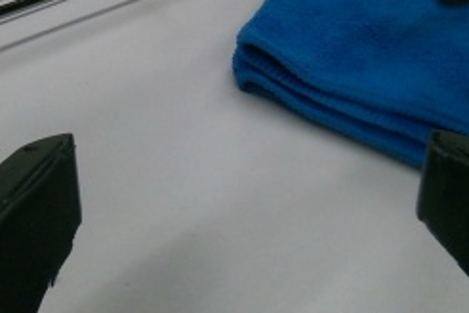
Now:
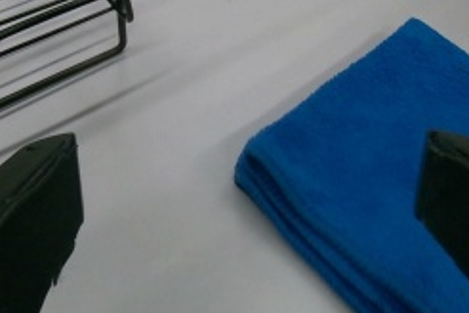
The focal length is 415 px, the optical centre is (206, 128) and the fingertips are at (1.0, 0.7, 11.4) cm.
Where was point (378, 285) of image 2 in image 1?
[393, 115]
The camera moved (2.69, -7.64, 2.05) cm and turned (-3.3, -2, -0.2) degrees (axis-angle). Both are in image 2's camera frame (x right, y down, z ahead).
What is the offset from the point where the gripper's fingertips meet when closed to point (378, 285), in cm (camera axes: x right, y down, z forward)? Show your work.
In image 1: (393, 115)
Lens distortion: small
Corrected for the turn = (393, 115) rotated by (3.3, 2, 0.2) degrees = (411, 91)
Parallax in y = 91 - 285 = -194 px
Pixels from centre = 91 - 128 = -37 px
Depth = (focal length × move down - pixels from centre × move ahead) / parallax = (415 × (-7.64) - (-37) × 2.05) / (-194) = (-3170.6 - (-75.85)) / (-194) = -3094.75 / (-194) = 16.0 cm
Right of the camera = (x - centre x) × depth / focal length = (378 - 206) × 16.0 / 415 = 6.6 cm
Down from the camera = (y - centre y) × depth / focal length = (285 - 128) × 16.0 / 415 = 6.1 cm
From the fingertips = (right, down, depth) - fingertips = (6.6, 6.1, 16.0) - (1.0, 0.7, 11.4) = (5.6, 5.4, 4.6) cm
Between the fingers? no
